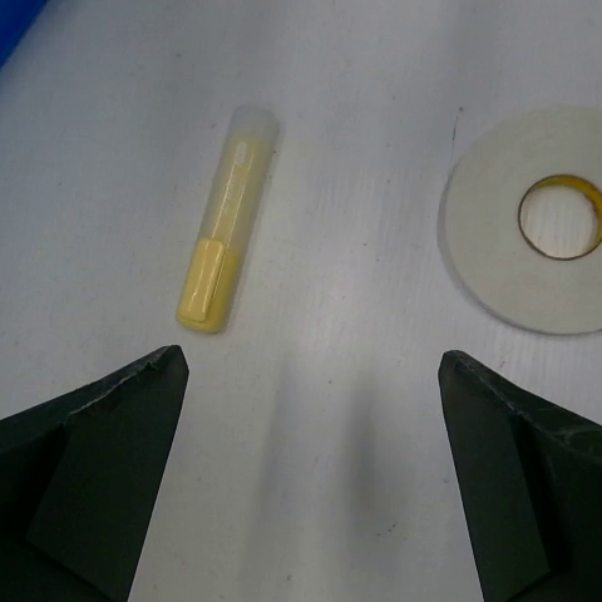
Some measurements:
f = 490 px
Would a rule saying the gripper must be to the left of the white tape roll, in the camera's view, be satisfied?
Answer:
yes
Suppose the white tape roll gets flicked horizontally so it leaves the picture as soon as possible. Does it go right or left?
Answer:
right
